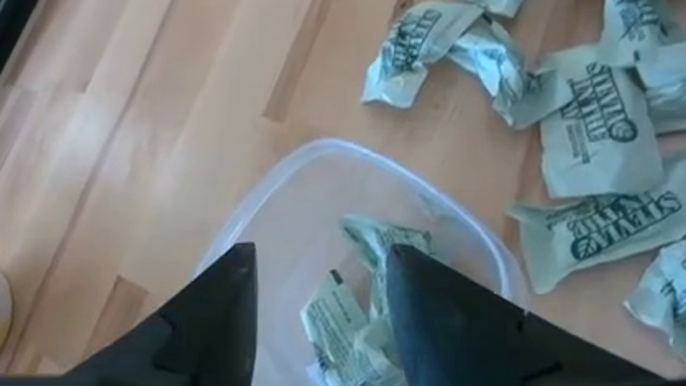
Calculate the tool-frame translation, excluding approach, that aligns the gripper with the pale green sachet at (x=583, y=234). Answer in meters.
right: 0.088, then down: 0.020
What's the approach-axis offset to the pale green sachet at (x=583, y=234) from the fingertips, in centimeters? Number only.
5.6
